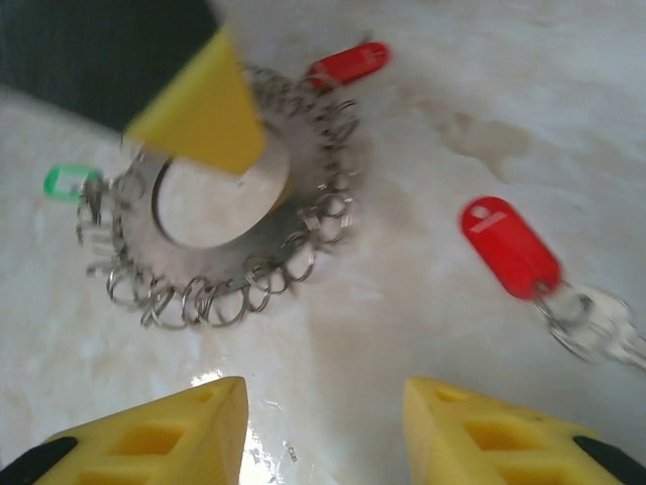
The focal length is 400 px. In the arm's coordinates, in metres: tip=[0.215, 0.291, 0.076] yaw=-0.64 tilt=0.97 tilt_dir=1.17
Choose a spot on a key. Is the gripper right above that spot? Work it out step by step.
Key: pixel (510, 248)
Spot straight below the gripper: (380, 418)
Error right in the image ≈ 0.057 m
Error up in the image ≈ 0.060 m
Image right, in the arm's axes = (cos(yaw), sin(yaw)) = (cos(-0.64), sin(-0.64)) = (0.802, -0.597)
Image up, in the arm's axes = (-sin(yaw), cos(yaw)) = (0.597, 0.802)
Move = error right × image right + error up × image up = 0.057 × (0.802, -0.597) + 0.060 × (0.597, 0.802) = (0.082, 0.014) m
New position = tip + move = (0.215, 0.291) + (0.082, 0.014) = (0.297, 0.305) m
Distance to move = √(0.082² + 0.014²) = 0.083 m
Lined up (within 0.02 m)? 0.083 ≥ 0.02, so no
